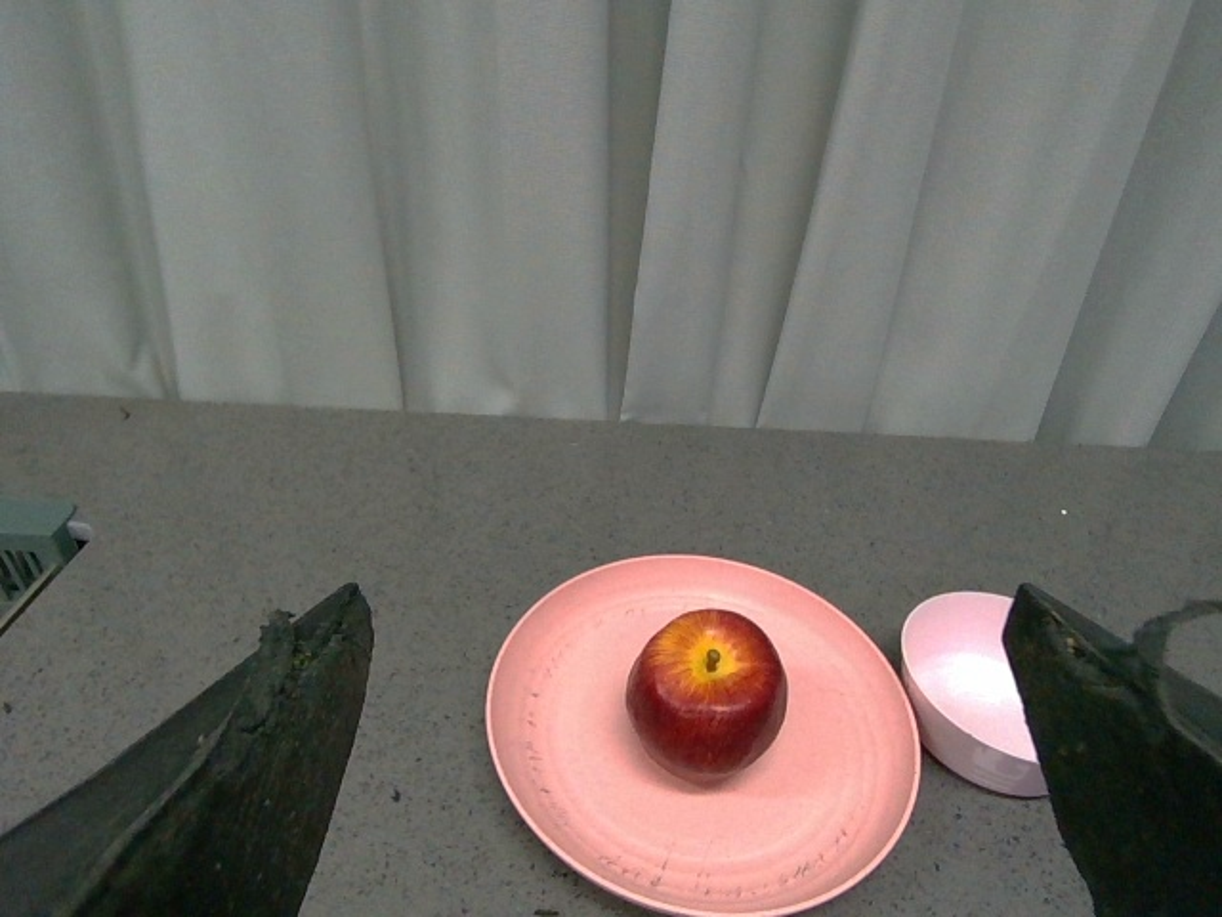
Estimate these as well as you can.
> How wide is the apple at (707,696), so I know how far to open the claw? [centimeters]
7.7
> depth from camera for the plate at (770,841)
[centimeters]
36.8
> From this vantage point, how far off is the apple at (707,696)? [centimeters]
35.5
